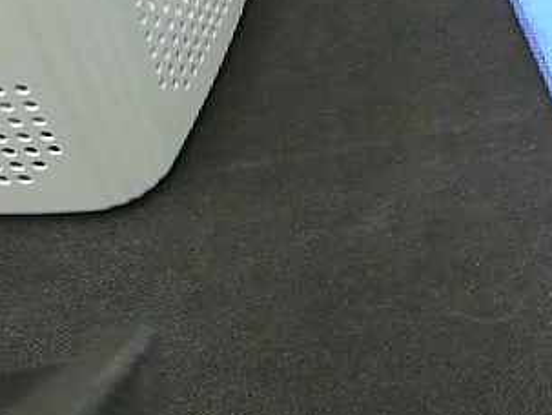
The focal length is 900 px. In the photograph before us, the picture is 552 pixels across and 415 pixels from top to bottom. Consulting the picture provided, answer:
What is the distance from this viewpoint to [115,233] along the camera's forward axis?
462 mm

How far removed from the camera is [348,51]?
521mm

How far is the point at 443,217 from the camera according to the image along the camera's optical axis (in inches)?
17.33

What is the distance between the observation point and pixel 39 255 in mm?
461

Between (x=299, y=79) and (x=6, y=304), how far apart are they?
0.193 meters

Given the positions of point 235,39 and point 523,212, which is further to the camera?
point 235,39

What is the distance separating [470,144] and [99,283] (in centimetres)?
19.9

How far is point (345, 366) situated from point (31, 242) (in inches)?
6.77

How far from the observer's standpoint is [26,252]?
46.3cm

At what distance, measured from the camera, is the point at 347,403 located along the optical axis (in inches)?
15.33

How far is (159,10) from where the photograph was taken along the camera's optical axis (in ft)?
1.416

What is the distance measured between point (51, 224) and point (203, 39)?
123 millimetres

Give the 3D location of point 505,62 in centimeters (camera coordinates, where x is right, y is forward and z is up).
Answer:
(13.0, 49.8, 8.3)

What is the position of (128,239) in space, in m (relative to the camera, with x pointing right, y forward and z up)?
(-0.072, 0.459, -0.015)

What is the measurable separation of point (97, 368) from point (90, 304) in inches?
13.43

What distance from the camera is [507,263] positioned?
41.9 cm

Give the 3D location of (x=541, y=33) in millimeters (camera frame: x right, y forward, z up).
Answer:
(155, 509, 102)

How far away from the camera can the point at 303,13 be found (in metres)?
0.545

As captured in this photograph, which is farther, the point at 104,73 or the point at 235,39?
the point at 235,39

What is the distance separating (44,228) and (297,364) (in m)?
0.153

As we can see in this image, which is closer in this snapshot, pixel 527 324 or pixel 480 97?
pixel 527 324
